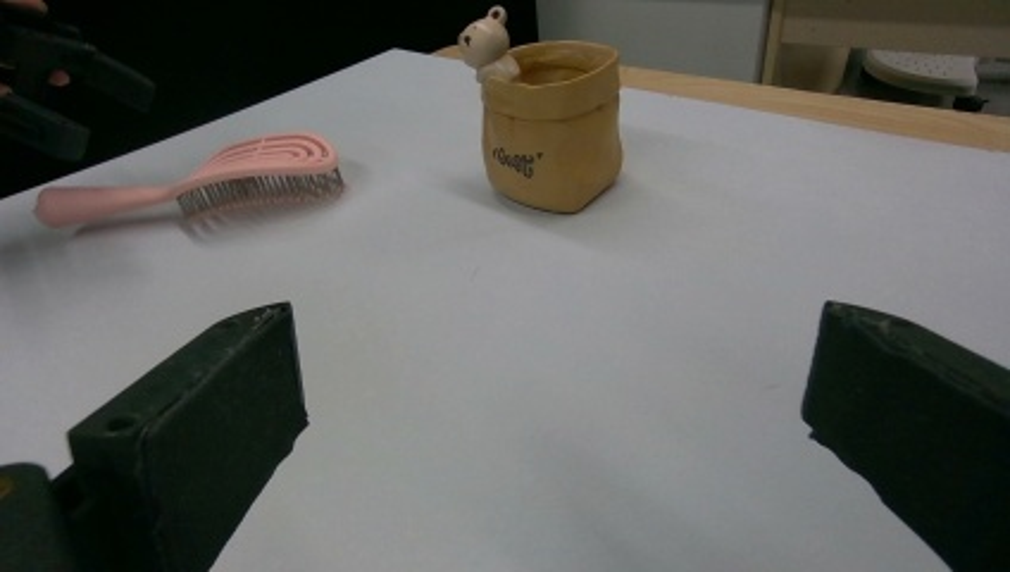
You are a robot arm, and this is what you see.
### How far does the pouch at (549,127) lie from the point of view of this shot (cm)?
The pouch at (549,127) sits about 27.0 cm away.

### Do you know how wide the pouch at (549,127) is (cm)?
roughly 7.7 cm

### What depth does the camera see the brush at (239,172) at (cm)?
That's 35.8 cm.

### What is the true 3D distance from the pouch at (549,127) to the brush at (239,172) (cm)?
approx 22.5 cm

